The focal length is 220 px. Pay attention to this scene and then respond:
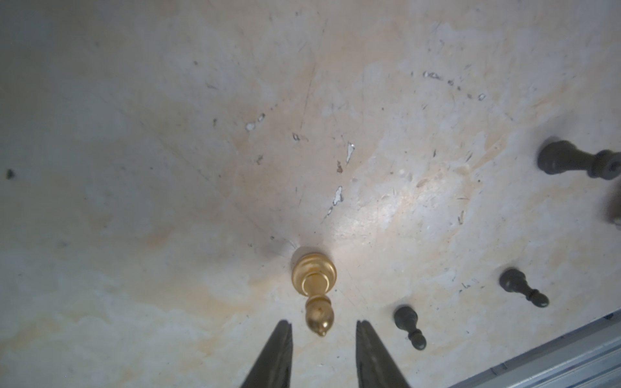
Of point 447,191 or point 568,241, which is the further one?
point 568,241

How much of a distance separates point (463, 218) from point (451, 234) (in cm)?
1.1

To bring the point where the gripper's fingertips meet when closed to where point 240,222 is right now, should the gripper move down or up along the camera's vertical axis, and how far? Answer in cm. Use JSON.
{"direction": "up", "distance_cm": 4.1}

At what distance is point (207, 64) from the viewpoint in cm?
8.6

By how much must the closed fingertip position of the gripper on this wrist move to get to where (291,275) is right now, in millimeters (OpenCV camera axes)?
(-13, -13, 23)

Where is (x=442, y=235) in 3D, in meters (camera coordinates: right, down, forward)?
(0.074, 0.018, 0.127)

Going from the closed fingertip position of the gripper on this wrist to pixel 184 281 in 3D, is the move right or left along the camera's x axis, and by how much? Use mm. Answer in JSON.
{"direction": "left", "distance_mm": 70}

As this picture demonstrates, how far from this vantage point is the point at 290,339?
0.091m

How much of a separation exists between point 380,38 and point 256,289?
12.9 centimetres

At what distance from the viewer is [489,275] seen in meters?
0.143

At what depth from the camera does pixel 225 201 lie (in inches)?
4.11

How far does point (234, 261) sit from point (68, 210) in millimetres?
74

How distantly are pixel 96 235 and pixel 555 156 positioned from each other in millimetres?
232

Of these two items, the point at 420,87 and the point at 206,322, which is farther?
the point at 206,322

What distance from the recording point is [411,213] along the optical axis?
120 millimetres

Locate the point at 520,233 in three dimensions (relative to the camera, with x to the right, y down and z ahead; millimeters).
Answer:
(127, 18, 135)

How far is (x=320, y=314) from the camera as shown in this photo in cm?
10.3

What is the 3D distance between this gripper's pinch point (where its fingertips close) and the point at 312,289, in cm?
1.9

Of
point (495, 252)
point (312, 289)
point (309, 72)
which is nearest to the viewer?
point (309, 72)

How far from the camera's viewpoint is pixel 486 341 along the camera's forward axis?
0.541ft

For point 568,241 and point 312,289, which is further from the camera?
point 568,241

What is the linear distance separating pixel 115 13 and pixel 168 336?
14.5cm

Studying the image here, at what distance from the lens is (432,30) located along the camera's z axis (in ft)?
0.302

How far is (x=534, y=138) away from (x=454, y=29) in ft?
0.232

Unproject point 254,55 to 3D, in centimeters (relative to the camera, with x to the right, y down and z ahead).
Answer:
(-2.5, -5.5, 8.7)

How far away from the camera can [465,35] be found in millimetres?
94

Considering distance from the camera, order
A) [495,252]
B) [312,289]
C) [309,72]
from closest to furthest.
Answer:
1. [309,72]
2. [312,289]
3. [495,252]
